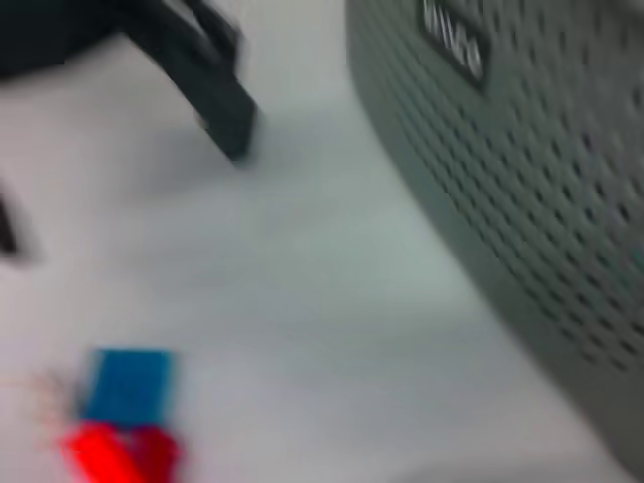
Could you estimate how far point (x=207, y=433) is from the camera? 24.2 centimetres
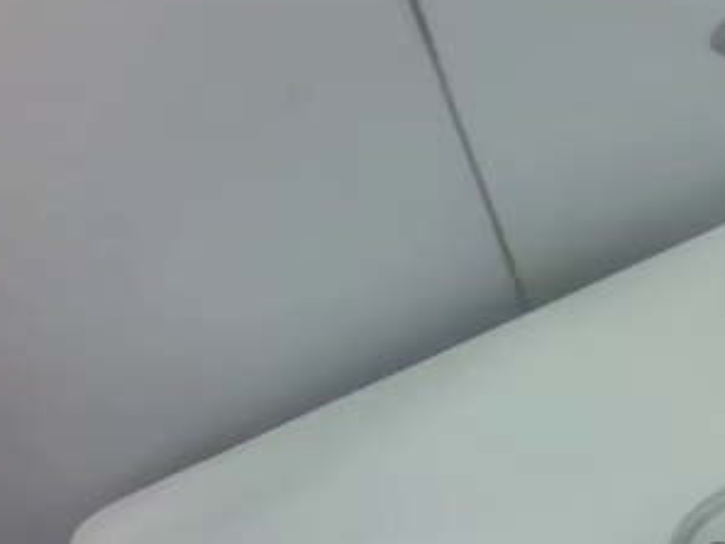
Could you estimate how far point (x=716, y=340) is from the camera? 74.6 centimetres
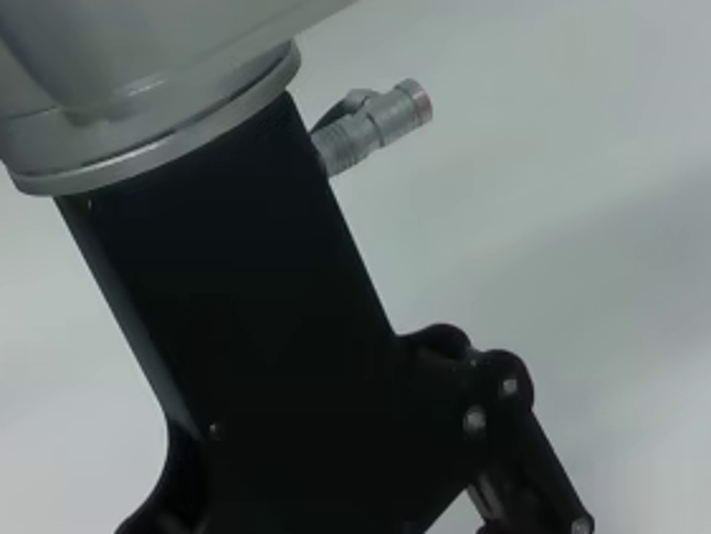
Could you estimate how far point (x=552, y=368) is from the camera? 42.0 centimetres
